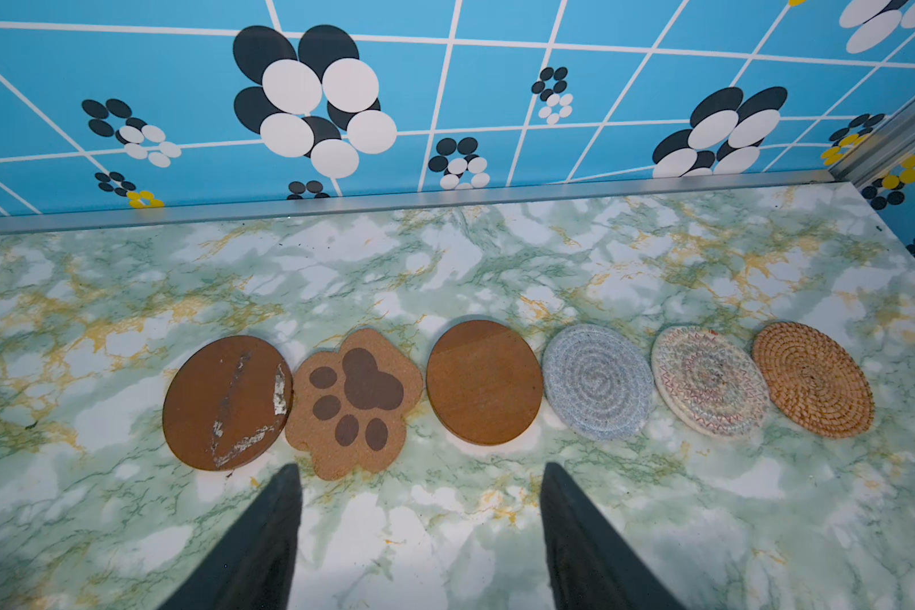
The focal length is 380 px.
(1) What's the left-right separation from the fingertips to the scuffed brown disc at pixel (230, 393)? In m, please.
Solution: left: 0.168
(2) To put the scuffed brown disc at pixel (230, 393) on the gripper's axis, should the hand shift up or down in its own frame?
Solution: down
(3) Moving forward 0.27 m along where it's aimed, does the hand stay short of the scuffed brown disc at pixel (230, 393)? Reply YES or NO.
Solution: NO.
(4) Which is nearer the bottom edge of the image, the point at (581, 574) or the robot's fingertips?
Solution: The point at (581, 574).
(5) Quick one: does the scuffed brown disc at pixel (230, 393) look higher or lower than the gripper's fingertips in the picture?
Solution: Higher.
